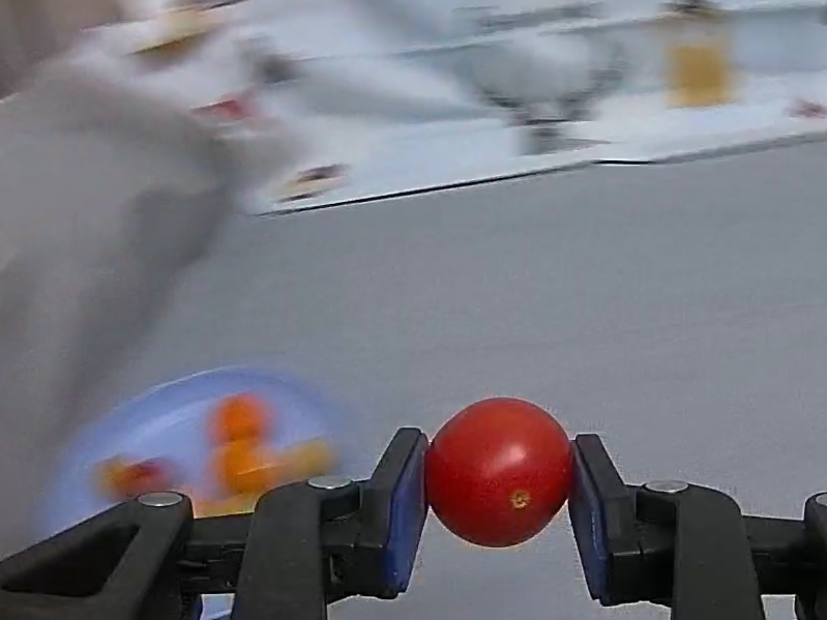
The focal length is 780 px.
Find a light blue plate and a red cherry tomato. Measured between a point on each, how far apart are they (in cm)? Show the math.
Light blue plate: pixel (165, 422), depth: about 46.9 cm
Red cherry tomato: pixel (498, 464), depth: about 12.8 cm
Offset in the image plane: about 23.1 cm
Depth offset = 46.9 - 12.8 = 34.1 cm
Distance = sqrt(offset in the image plane^2 + depth offset^2) = sqrt(23.1^2 + 34.1^2) = 41.2 cm
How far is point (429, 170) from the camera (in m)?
0.736
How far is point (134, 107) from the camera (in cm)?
58.2
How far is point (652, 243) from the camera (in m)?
0.581
